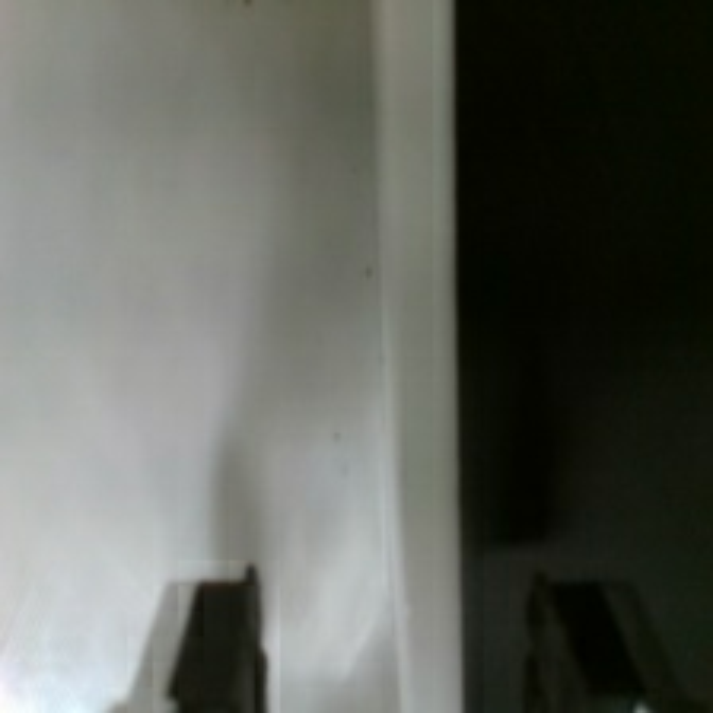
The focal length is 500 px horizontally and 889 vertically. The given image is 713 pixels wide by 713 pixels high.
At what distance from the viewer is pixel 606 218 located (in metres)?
0.093

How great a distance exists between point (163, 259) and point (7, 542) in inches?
1.82

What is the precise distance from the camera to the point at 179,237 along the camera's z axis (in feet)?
0.306

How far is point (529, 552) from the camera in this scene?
0.342ft

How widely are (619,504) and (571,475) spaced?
11mm

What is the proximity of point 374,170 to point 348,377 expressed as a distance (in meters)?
0.023

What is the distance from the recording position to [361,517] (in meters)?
0.104

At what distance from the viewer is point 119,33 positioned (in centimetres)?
8.7

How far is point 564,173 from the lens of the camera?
0.091 metres

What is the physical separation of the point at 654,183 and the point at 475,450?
42 millimetres

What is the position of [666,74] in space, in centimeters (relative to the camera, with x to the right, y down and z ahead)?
(5.4, -2.7, 8.9)

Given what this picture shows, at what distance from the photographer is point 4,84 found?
87 mm

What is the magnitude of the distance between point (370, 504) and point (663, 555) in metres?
0.062

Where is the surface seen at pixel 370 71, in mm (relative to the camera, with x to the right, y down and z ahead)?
(2, -28, 89)

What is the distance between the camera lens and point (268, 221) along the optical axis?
3.67 inches

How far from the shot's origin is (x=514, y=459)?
0.330 ft

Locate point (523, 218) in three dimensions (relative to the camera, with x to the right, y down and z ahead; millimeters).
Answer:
(30, -14, 92)

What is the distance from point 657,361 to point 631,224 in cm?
1.7
